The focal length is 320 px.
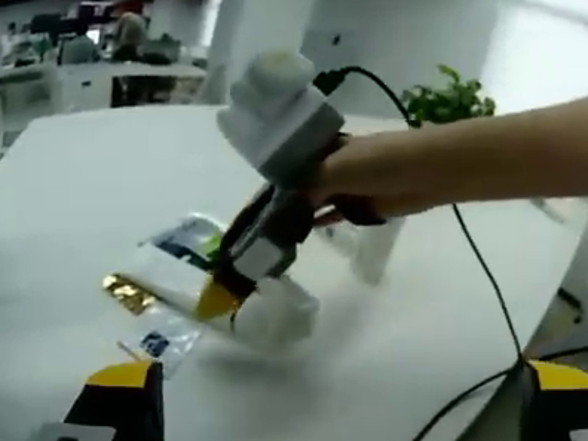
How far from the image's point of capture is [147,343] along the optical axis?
24.5 centimetres

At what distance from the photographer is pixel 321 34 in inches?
136.68

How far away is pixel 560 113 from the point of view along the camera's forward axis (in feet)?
0.458

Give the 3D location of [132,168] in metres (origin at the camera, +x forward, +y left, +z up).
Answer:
(0.545, 0.312, 0.098)

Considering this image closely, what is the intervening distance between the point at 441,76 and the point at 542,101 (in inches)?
37.76

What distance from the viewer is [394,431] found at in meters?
0.205

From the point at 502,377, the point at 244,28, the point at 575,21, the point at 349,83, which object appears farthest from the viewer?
the point at 349,83

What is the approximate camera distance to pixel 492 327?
1.069 ft

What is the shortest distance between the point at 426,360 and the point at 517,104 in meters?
2.522

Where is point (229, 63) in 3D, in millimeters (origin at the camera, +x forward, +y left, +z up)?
(2626, 639, 1437)

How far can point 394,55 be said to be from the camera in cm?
274.9

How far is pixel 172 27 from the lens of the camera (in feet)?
16.934

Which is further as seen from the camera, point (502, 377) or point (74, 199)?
point (74, 199)

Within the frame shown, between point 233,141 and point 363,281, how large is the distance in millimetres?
252

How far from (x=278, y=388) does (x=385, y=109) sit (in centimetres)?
315.2

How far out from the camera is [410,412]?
222 millimetres

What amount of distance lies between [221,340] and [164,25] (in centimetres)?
673.2

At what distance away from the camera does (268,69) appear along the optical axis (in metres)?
0.168

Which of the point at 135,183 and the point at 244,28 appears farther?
the point at 244,28

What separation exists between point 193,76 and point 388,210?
2.479 meters

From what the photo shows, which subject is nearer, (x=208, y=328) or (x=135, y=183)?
(x=208, y=328)

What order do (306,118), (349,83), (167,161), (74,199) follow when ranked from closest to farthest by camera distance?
(306,118) → (74,199) → (167,161) → (349,83)

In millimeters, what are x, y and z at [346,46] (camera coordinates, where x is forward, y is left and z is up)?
(3208, -540, 2001)
